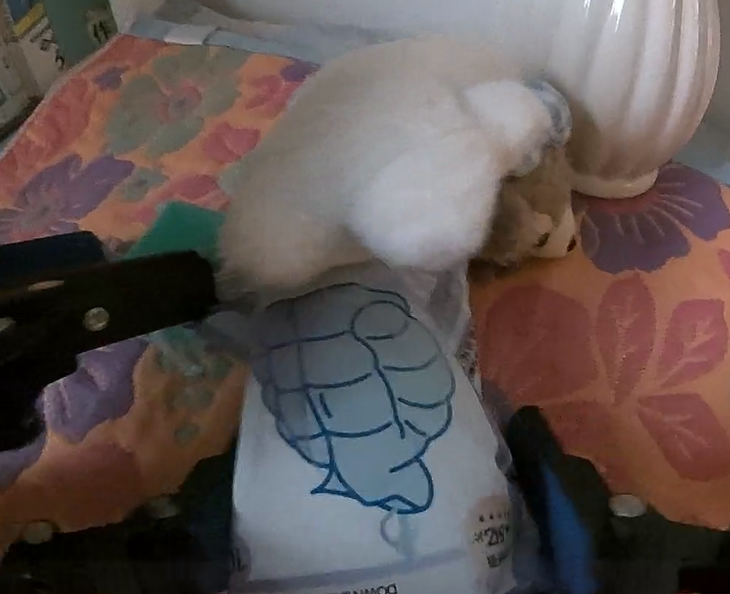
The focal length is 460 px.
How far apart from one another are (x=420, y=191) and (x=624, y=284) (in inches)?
4.08

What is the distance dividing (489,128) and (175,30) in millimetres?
305

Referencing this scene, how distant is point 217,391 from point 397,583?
0.087 metres

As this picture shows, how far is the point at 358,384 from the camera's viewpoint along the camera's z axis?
0.086 meters

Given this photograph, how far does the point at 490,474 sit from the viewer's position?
8.1cm

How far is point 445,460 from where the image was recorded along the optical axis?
0.079 metres

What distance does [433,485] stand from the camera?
76 millimetres

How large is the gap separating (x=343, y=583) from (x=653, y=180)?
7.52 inches

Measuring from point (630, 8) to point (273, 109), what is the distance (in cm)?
17.6

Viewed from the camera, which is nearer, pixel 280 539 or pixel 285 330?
pixel 280 539

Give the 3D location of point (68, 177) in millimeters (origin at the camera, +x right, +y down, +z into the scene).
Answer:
(-169, -67, 213)

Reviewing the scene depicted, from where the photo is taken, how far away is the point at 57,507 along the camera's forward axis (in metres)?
0.111

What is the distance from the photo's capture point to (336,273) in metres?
0.102

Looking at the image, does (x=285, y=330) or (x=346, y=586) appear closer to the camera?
(x=346, y=586)

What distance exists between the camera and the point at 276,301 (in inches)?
4.00

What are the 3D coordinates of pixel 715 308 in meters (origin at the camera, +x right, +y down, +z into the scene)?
(0.129, 0.004, 0.133)

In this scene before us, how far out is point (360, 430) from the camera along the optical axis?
0.265 ft

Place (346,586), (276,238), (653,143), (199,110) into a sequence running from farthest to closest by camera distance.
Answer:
(199,110) → (653,143) → (276,238) → (346,586)

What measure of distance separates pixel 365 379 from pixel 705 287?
0.139 meters

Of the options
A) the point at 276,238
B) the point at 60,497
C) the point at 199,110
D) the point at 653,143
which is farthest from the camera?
the point at 199,110

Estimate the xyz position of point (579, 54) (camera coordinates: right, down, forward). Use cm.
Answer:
(7.0, -8.1, 12.4)

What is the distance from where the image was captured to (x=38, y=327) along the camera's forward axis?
2.68 inches
